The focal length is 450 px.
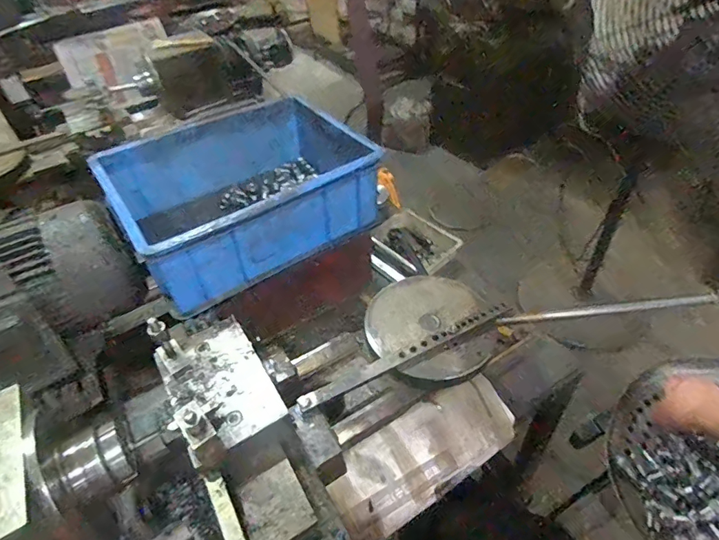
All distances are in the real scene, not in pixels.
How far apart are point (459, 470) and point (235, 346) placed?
369 millimetres

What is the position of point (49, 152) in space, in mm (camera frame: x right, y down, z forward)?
(-828, -313, 1210)

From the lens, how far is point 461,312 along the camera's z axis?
69.2cm

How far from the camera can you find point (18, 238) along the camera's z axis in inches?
25.90

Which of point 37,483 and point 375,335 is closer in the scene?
point 37,483

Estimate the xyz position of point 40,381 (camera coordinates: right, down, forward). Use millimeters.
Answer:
(-460, 162, 654)

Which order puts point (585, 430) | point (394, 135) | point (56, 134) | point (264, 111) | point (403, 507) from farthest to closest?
point (394, 135)
point (56, 134)
point (264, 111)
point (585, 430)
point (403, 507)

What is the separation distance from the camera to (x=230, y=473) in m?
0.51

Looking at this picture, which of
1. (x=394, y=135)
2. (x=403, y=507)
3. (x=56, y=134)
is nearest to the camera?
(x=403, y=507)

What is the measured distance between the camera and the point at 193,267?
64.0 cm

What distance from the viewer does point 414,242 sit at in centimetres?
100.0

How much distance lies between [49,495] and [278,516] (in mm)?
215

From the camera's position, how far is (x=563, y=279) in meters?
1.94

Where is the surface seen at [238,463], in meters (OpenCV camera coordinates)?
(-0.139, 0.222, 0.520)

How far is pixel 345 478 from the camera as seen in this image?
61.9cm

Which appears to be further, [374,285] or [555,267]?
[555,267]

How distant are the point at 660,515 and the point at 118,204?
85.1 centimetres

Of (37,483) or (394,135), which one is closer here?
(37,483)

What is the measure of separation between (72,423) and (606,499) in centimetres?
77.3

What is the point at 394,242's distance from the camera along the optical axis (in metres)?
1.00

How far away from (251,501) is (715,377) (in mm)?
750

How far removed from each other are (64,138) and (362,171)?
0.95 meters

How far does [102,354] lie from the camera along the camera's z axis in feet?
2.37
